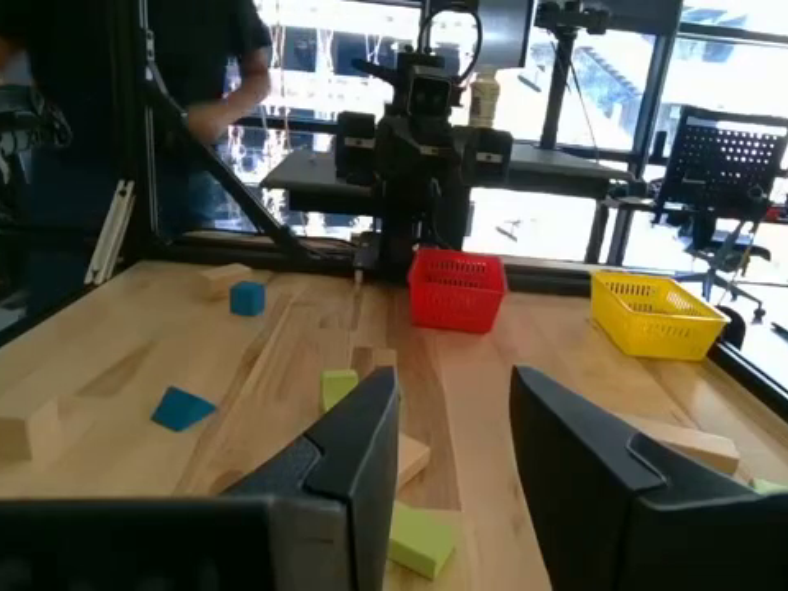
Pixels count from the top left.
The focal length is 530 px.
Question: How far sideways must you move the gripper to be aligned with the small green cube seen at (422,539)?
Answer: Something like 3 mm left.

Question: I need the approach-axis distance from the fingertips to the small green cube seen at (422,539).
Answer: About 138 mm along the axis.

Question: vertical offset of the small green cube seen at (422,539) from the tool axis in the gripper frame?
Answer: 178 mm down in the wrist view.

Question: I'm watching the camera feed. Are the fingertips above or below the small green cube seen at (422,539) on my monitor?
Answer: The fingertips appear above the small green cube seen at (422,539) in the photo.

